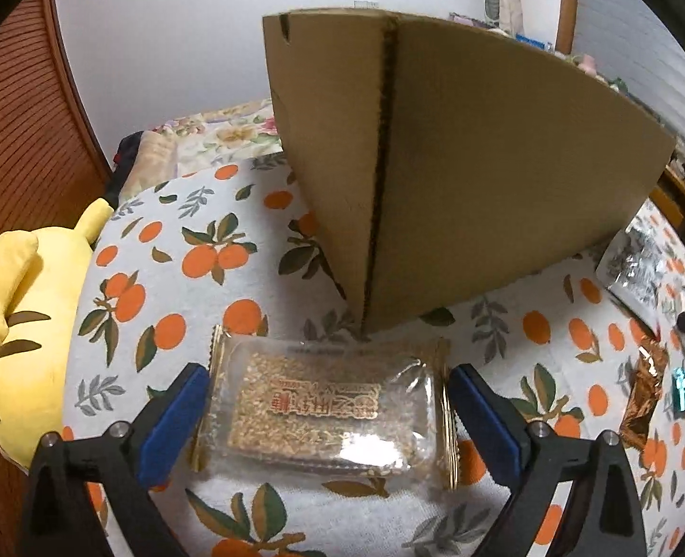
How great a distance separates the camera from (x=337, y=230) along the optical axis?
0.117 m

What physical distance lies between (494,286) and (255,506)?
0.158 m

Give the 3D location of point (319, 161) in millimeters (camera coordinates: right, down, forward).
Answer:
(-9, -49, 116)

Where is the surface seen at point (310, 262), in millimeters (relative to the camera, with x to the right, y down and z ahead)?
(-18, -9, 160)

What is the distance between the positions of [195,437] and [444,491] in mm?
106

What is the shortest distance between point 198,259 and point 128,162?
0.759 meters

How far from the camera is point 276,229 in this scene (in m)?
0.176

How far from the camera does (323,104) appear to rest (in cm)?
8.5

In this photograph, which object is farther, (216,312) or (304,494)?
(216,312)

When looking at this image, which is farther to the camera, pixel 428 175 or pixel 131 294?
pixel 131 294

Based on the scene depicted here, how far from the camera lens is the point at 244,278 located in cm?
15.3

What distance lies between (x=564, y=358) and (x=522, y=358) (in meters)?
0.031

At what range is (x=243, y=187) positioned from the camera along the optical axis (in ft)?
0.671

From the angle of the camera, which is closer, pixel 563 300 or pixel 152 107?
pixel 563 300

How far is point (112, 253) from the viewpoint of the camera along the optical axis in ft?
0.546

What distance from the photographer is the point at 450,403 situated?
106 mm

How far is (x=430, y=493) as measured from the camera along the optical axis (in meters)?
0.090
